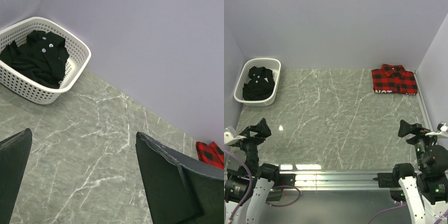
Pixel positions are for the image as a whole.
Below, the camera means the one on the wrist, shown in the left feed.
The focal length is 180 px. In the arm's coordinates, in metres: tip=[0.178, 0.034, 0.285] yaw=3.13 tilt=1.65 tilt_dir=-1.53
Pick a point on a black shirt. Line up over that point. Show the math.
Black shirt: at (37, 58)
Going straight down, the gripper lands at: (9, 218)
Error right in the image ≈ -0.060 m (measured in the arm's xy plane; from this camera angle, the point appears right of the landing spot)
Error up in the image ≈ 0.384 m
Image right, in the arm's axes = (cos(yaw), sin(yaw)) = (cos(3.13), sin(3.13)) = (-1.000, 0.012)
Image up, in the arm's axes = (-sin(yaw), cos(yaw)) = (-0.012, -1.000)
Move = error right × image right + error up × image up = -0.060 × (-1.000, 0.012) + 0.384 × (-0.012, -1.000) = (0.055, -0.385) m
Target = tip + move = (0.178, 0.034) + (0.055, -0.385) = (0.233, -0.351) m
Length of the move = √(0.055² + (-0.385)²) = 0.389 m
Already lined up (within 0.02 m)? 0.389 ≥ 0.02, so no
